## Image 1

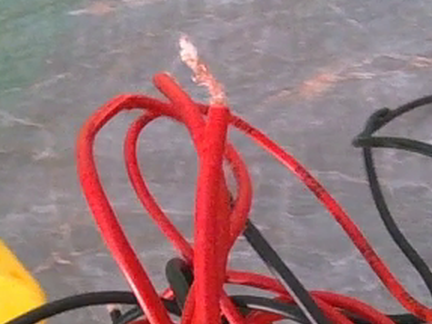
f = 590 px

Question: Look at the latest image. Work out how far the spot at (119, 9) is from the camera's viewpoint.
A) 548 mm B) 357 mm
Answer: B

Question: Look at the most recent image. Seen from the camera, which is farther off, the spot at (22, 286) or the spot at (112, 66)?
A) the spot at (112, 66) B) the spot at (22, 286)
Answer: A

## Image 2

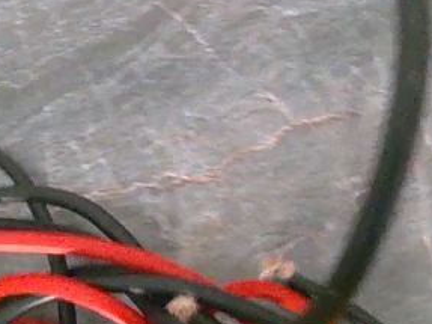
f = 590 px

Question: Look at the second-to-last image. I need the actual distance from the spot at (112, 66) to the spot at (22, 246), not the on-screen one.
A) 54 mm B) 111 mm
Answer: B

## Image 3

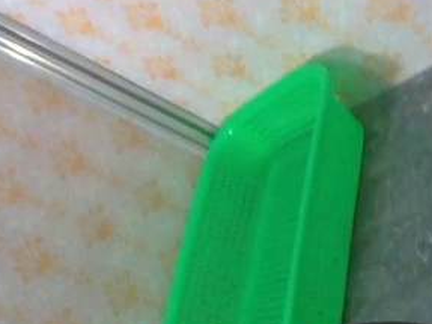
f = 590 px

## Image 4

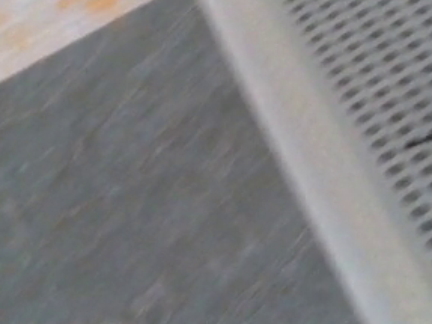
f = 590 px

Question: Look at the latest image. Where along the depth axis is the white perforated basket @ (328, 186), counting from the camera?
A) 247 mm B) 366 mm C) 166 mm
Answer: A

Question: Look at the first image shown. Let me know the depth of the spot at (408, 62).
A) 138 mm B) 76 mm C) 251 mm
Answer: C

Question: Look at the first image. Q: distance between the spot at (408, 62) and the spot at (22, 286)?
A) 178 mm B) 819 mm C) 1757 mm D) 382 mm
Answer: A

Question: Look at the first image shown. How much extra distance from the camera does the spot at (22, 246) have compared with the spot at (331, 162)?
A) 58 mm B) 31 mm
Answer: A

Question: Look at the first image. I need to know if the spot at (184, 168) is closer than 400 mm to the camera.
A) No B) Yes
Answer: B

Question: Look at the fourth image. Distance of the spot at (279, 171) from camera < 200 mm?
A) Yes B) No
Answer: B

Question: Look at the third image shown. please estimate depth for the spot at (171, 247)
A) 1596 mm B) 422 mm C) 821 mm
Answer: C

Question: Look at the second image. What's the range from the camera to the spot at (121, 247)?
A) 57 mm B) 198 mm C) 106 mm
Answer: C

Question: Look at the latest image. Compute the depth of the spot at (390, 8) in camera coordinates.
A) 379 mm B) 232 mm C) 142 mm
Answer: A

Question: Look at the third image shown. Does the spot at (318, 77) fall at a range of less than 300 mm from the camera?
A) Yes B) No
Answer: B

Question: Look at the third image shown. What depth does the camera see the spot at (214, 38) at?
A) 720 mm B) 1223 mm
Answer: A

